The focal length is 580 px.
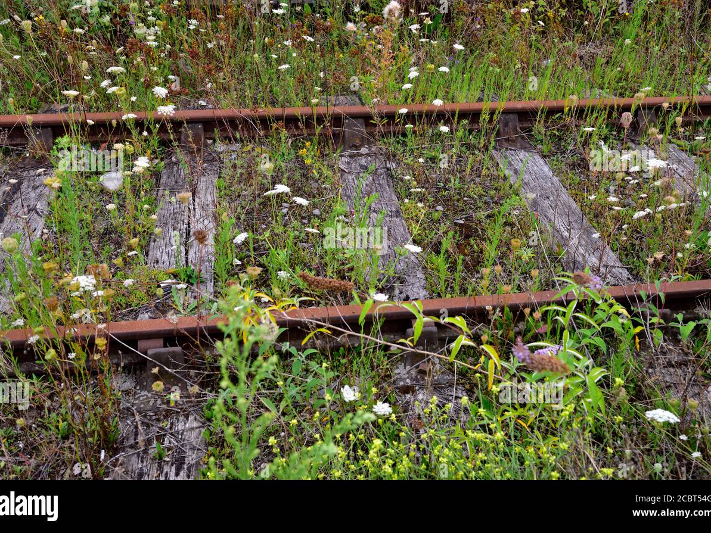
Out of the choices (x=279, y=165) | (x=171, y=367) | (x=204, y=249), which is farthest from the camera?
(x=279, y=165)

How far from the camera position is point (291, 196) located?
13.2ft

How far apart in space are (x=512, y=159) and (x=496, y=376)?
241 centimetres

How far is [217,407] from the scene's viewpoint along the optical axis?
5.61ft

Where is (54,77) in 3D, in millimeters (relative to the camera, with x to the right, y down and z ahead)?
(-2631, -1656, 5088)

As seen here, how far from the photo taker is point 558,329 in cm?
284

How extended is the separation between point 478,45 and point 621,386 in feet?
14.1

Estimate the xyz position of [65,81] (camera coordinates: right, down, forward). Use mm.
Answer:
(-2547, -1630, 5120)

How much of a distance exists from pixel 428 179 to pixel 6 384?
2905mm

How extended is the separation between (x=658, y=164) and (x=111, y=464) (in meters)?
3.49

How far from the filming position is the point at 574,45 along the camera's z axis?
5.88 metres

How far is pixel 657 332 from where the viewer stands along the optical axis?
2880 mm

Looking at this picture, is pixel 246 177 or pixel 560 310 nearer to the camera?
pixel 560 310

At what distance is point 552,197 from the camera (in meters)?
4.07

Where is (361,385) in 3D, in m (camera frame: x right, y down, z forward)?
(0.03, 0.54, 2.67)

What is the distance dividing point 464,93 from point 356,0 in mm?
2199

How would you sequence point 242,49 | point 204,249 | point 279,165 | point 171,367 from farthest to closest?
point 242,49 → point 279,165 → point 204,249 → point 171,367

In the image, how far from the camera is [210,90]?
4.94 meters

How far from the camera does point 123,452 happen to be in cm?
243

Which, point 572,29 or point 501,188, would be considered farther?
point 572,29

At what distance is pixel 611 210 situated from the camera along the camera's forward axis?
394 centimetres

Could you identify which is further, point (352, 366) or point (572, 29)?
point (572, 29)

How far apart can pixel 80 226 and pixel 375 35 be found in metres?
2.97
